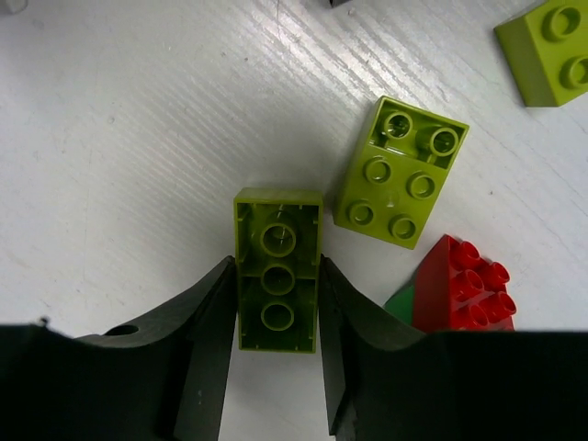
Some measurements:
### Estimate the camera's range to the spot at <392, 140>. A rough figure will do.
Along the camera's viewing axis, the spot at <392, 140> is 13 cm out.

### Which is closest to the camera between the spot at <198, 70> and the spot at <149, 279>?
Out of the spot at <198, 70> and the spot at <149, 279>, closest to the camera is the spot at <198, 70>.

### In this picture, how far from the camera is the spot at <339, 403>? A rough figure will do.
From where the picture was taken, the spot at <339, 403> is about 8 cm away.

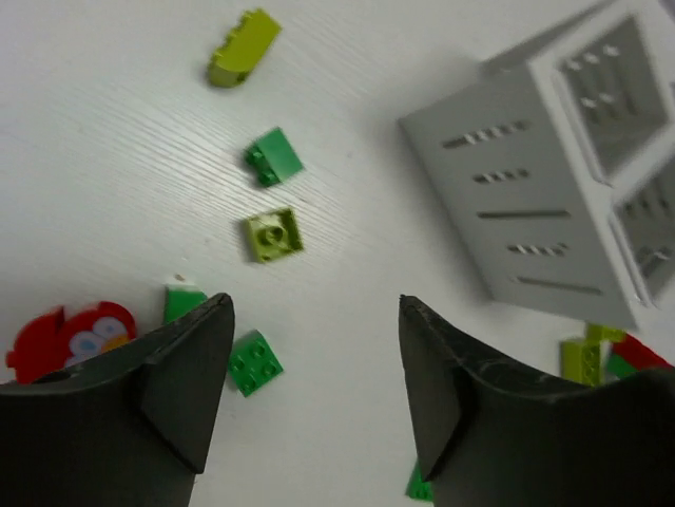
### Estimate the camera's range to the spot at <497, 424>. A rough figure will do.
Along the camera's viewing axis, the spot at <497, 424> is 6 cm out.

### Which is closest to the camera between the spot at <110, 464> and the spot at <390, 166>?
Out of the spot at <110, 464> and the spot at <390, 166>, closest to the camera is the spot at <110, 464>.

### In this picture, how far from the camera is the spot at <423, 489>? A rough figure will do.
From where the picture was taken, the spot at <423, 489> is about 36 cm away.

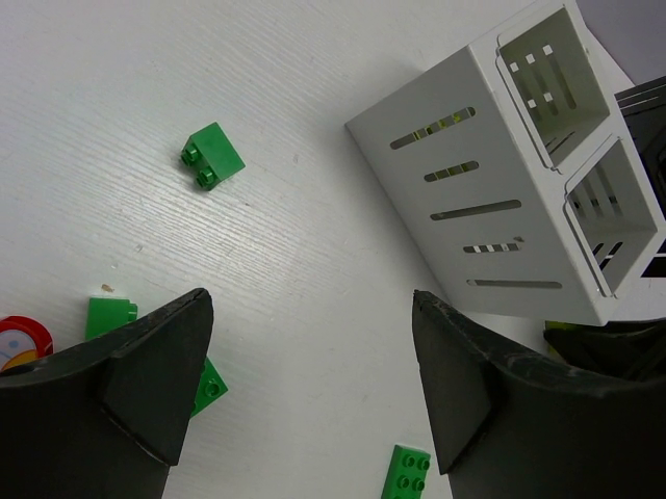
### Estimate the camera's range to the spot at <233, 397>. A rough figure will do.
Along the camera's viewing axis, the spot at <233, 397> is 27 cm out.

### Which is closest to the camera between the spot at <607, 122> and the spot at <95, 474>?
Out of the spot at <607, 122> and the spot at <95, 474>, closest to the camera is the spot at <95, 474>.

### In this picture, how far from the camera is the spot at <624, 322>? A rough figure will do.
From where the picture was taken, the spot at <624, 322> is about 37 cm away.

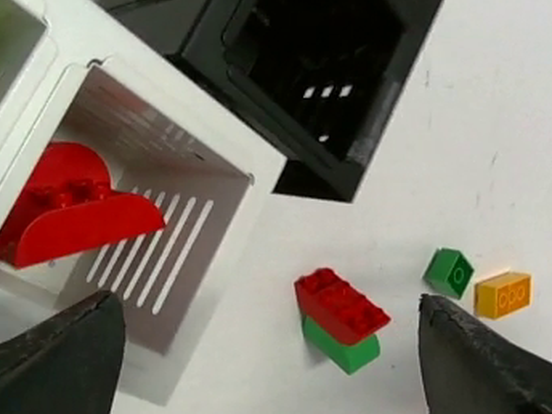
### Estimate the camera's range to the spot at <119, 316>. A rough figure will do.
Along the camera's viewing axis, the spot at <119, 316> is 15 cm out.

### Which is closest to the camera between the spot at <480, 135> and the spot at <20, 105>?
Out of the spot at <480, 135> and the spot at <20, 105>, closest to the camera is the spot at <20, 105>.

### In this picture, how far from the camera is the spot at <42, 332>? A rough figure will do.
From where the picture was taken, the spot at <42, 332> is about 11 cm away.

